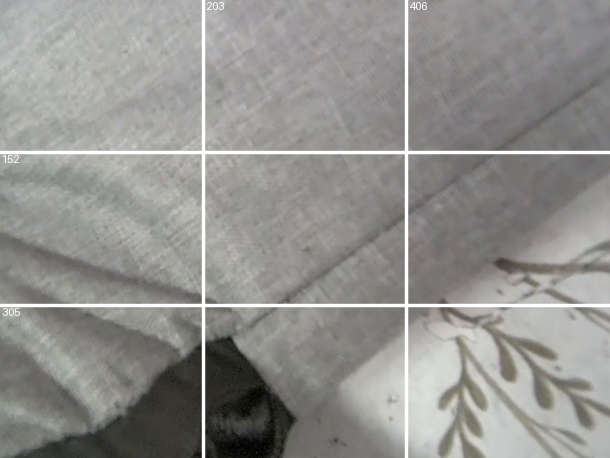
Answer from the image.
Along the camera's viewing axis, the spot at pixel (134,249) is 7.4 centimetres out.
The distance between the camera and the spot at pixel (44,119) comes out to 7.7 centimetres.
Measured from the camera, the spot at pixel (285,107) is 8.2 centimetres away.
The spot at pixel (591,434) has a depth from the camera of 10.5 centimetres.
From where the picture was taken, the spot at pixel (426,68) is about 8.8 centimetres away.
